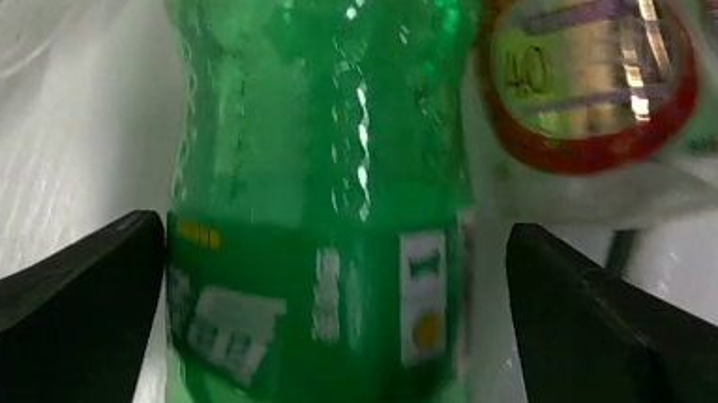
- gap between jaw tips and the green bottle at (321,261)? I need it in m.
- Approximately 0.030 m.
